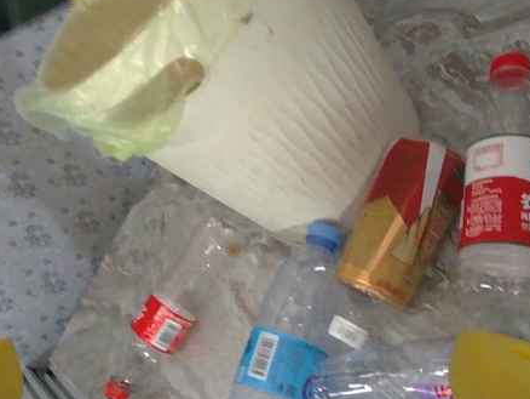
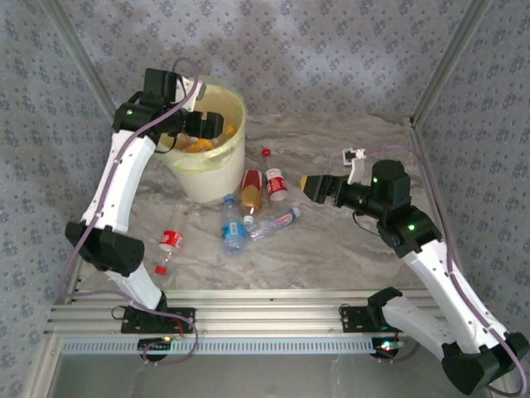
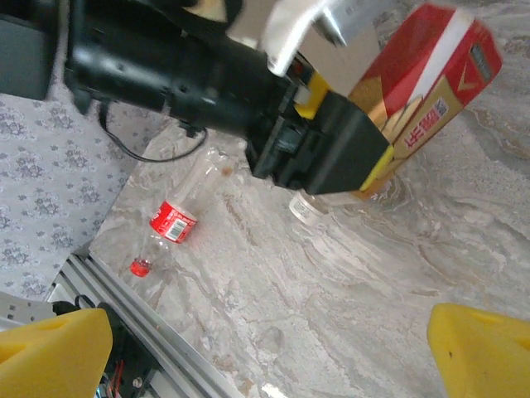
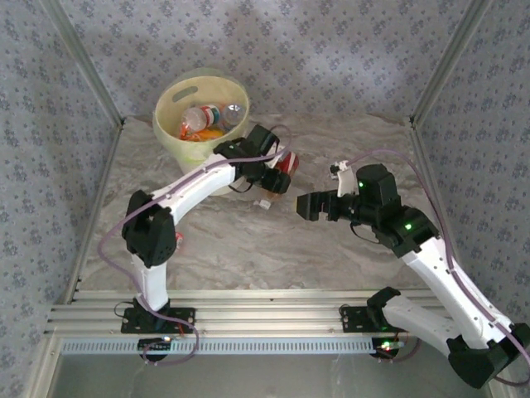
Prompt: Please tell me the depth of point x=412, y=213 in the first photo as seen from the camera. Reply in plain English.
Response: Measured from the camera, point x=412, y=213 in the first photo is 39.1 centimeters away.

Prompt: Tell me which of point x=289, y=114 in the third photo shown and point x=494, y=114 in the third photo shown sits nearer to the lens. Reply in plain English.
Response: Comparing point x=289, y=114 in the third photo shown and point x=494, y=114 in the third photo shown, the smaller distance from the camera belongs to point x=289, y=114 in the third photo shown.

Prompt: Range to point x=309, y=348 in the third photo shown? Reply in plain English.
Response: The camera's distance to point x=309, y=348 in the third photo shown comes out to 35.9 centimeters.

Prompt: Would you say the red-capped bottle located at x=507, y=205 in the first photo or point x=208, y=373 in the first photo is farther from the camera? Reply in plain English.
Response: Looking at the red-capped bottle located at x=507, y=205 in the first photo and point x=208, y=373 in the first photo, the one further back is point x=208, y=373 in the first photo.

